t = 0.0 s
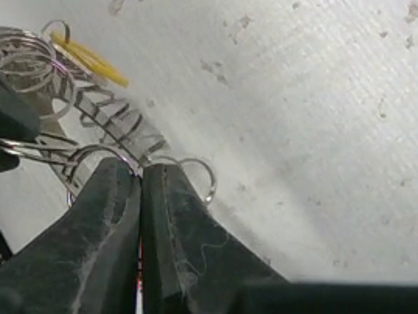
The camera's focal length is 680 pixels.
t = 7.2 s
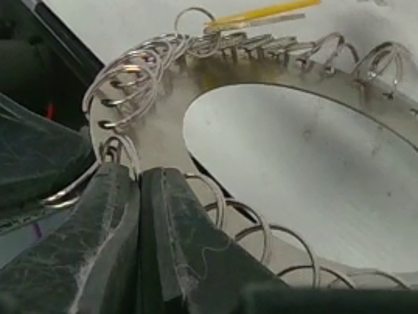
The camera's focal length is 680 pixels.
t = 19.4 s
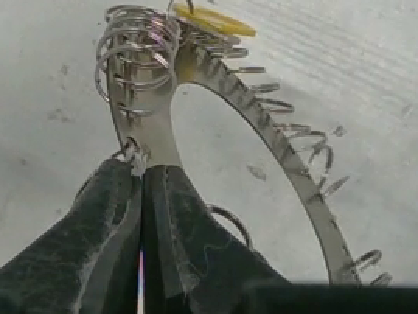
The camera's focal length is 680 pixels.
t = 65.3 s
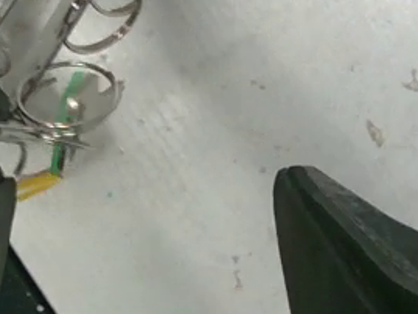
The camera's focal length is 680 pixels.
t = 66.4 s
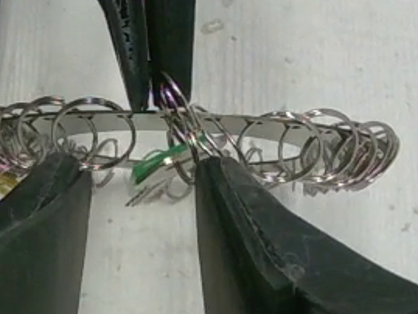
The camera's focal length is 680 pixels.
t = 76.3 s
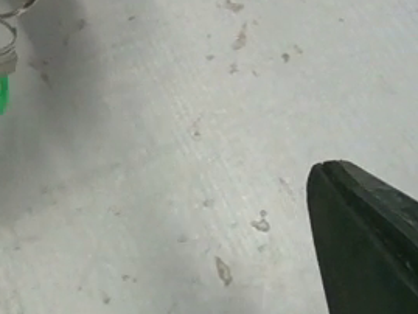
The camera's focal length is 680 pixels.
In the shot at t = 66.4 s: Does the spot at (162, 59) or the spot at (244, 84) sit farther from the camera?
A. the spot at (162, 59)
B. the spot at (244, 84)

B

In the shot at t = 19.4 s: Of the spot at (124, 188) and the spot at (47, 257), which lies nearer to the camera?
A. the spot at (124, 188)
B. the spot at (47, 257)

B

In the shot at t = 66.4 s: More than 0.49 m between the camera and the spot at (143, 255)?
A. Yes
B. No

B

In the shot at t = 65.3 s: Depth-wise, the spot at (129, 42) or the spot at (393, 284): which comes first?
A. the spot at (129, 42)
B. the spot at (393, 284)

B

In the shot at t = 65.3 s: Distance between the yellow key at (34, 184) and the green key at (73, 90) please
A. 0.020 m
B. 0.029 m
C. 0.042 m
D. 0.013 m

C

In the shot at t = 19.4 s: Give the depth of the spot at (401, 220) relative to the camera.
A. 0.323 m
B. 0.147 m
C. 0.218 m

A

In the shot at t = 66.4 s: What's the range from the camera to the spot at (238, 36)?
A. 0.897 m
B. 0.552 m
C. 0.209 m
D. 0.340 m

D

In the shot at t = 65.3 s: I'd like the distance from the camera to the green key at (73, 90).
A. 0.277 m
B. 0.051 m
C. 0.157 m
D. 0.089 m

A

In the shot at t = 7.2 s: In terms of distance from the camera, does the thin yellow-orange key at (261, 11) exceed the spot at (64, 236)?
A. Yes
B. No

A

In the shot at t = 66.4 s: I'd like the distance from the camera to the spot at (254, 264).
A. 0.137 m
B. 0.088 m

B

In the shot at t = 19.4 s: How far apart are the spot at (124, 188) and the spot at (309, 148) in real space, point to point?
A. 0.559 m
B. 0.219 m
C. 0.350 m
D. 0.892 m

B

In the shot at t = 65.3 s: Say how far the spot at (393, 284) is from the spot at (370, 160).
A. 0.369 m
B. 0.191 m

B

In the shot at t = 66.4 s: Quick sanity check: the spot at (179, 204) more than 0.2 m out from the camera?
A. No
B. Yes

B

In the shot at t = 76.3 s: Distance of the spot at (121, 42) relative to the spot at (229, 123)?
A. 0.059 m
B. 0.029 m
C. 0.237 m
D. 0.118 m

A

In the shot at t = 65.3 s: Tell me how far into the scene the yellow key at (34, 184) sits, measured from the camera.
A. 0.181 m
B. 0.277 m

B

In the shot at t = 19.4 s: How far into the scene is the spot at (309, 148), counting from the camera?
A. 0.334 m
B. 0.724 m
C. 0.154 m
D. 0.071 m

A

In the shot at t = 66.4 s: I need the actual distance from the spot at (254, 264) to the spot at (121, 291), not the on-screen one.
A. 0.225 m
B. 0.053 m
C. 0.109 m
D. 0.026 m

A

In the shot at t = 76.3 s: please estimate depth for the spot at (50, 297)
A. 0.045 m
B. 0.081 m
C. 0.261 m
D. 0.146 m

C

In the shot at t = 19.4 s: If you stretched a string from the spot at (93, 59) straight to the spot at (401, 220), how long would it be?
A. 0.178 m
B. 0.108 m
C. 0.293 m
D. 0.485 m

A

